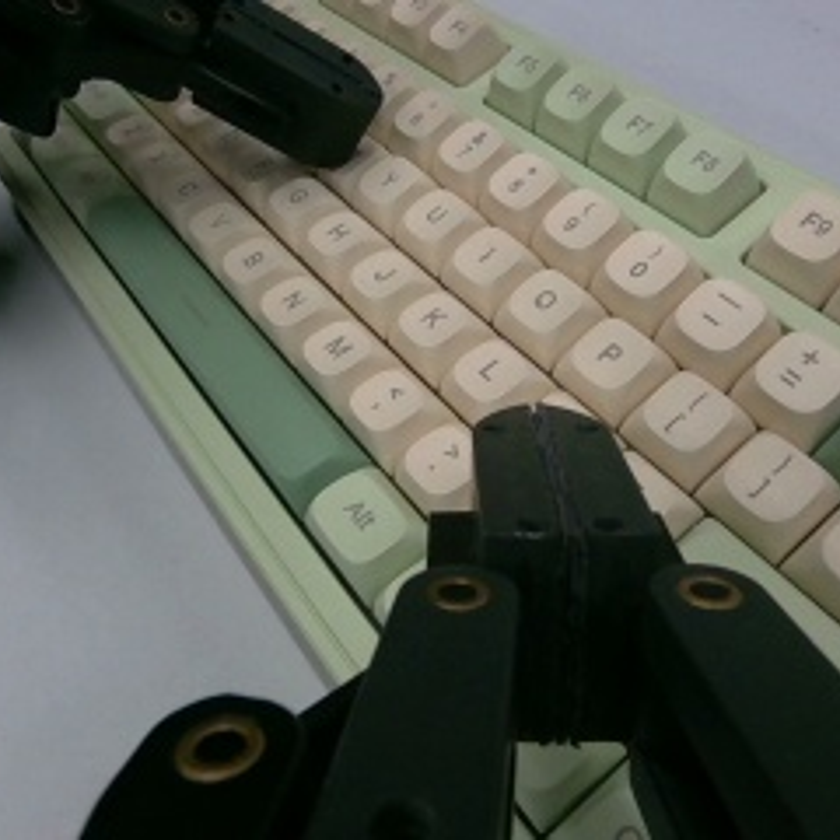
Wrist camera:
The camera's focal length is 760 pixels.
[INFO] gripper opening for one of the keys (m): 0.018
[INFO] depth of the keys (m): 0.162
